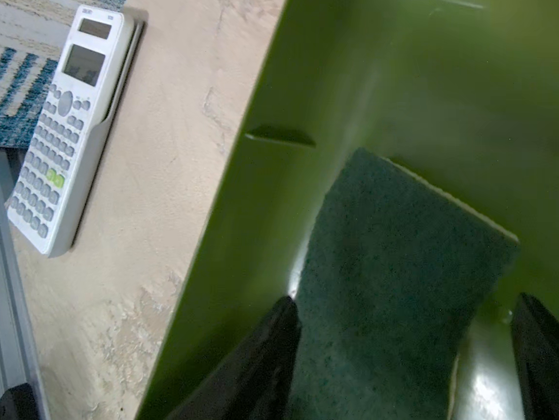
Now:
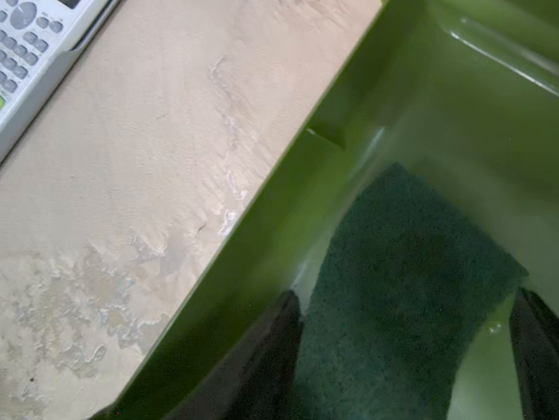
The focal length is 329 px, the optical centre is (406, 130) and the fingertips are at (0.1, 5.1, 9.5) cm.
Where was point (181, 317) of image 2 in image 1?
[172, 340]
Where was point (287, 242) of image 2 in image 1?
[275, 252]
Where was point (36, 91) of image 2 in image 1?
[84, 164]
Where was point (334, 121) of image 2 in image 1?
[279, 120]
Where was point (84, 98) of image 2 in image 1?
[120, 160]
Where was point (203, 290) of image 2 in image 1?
[188, 312]
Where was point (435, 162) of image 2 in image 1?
[408, 135]
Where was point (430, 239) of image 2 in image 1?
[398, 227]
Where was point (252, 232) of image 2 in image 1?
[228, 249]
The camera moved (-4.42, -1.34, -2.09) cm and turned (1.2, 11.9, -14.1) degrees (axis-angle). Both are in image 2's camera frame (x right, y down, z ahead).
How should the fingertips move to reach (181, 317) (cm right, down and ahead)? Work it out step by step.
In image 1: (172, 340)
Lens distortion: small
With the camera's turn undone = (172, 340) rotated by (-1.2, -11.9, 14.1) degrees = (-16, 310)
Shift in x = -16 - 181 = -197 px
Pixels from centre = -16 - 406 = -422 px
Depth = (focal length * move right - pixels from centre * move ahead) / shift = (329 * (-4.42) - (-422) * (-2.09)) / (-197) = (-1454.18 - 881.98) / (-197) = -2336.16 / (-197) = 11.9 cm
Right of the camera: about -8.2 cm
Down from the camera: about 6.4 cm
From the fingertips = (right, down, depth) - fingertips = (-8.2, 6.4, 11.9) - (0.1, 5.1, 9.5) = (-8.3, 1.3, 2.4) cm
Between the fingers? no
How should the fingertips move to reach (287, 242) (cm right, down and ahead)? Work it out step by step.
In image 1: (275, 252)
Lens distortion: small
With the camera's turn undone = (275, 252) rotated by (-1.2, -11.9, 14.1) degrees = (155, 226)
Shift in x = 155 - 287 = -132 px
Pixels from centre = 155 - 406 = -251 px
Depth = (focal length * move right - pixels from centre * move ahead) / shift = (329 * (-4.42) - (-251) * (-2.09)) / (-132) = (-1454.18 - 524.59) / (-132) = -1978.77 / (-132) = 15.0 cm
Right of the camera: about -5.4 cm
Down from the camera: about 4.8 cm
From the fingertips = (right, down, depth) - fingertips = (-5.4, 4.8, 15.0) - (0.1, 5.1, 9.5) = (-5.5, -0.3, 5.5) cm
Between the fingers? no
